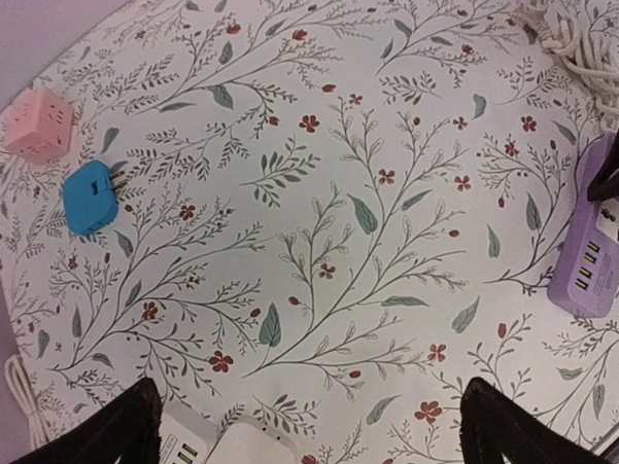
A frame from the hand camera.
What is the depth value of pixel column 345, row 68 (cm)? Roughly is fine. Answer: 29 cm
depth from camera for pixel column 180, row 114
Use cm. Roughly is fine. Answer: 31 cm
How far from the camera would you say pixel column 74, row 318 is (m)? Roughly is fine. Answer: 0.28 m
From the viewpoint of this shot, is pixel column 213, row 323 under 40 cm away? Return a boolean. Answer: True
